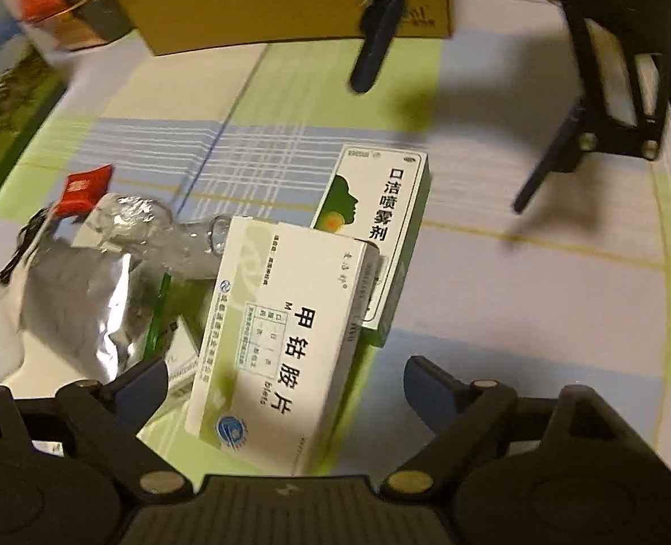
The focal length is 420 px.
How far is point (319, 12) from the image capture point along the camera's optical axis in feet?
1.124

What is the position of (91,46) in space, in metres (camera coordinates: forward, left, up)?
(0.488, 0.354, 0.338)

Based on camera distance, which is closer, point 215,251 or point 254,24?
point 215,251

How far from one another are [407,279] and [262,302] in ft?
0.303

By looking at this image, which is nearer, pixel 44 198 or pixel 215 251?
pixel 215 251

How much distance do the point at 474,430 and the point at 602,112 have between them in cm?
13.7

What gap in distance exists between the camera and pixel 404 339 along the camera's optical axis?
0.764 ft

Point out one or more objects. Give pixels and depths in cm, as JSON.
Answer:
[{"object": "silver foil pouch", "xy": [84, 305], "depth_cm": 21.9}, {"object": "small red packet", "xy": [81, 189], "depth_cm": 31.5}, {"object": "checked tablecloth", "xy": [521, 294], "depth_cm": 22.9}, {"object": "white medicine box", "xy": [284, 346], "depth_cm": 19.2}]

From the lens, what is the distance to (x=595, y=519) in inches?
1.87

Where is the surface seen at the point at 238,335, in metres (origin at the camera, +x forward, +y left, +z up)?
(0.200, 0.046, -0.031)

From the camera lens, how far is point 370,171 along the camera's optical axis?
0.812 feet

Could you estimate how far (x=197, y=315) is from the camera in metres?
0.268

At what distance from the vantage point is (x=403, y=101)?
0.314m

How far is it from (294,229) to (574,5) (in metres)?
0.161

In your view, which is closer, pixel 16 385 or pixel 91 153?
pixel 16 385

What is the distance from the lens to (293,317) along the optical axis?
19.2cm

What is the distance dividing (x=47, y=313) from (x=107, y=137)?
0.748 ft

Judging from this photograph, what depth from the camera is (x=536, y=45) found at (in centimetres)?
31.9
